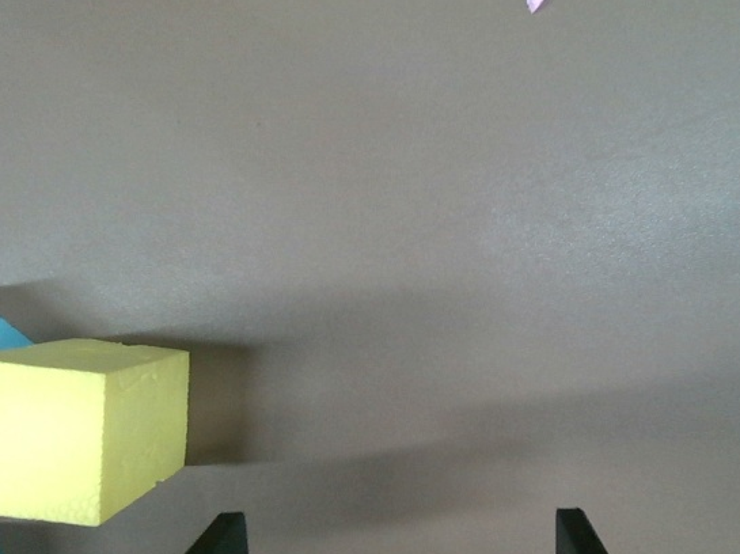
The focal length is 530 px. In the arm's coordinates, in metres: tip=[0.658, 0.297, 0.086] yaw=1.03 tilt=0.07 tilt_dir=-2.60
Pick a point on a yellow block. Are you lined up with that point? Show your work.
Yellow block: pixel (91, 410)
Spot straight below the gripper: (424, 433)
Offset right in the picture ≈ -0.120 m
Offset up in the picture ≈ 0.027 m
Picture right, in the arm's axes = (cos(yaw), sin(yaw)) = (cos(1.03), sin(1.03)) = (0.515, 0.857)
Picture up, in the arm's axes = (-sin(yaw), cos(yaw)) = (-0.857, 0.515)
Move = offset right × picture right + offset up × picture up = -0.120 × (0.515, 0.857) + 0.027 × (-0.857, 0.515) = (-0.085, -0.089) m
New position = tip + move = (0.658, 0.297) + (-0.085, -0.089) = (0.573, 0.208) m
Length of the move = √((-0.085)² + (-0.089)²) = 0.123 m
Lined up (within 0.02 m)? 0.123 ≥ 0.02, so no
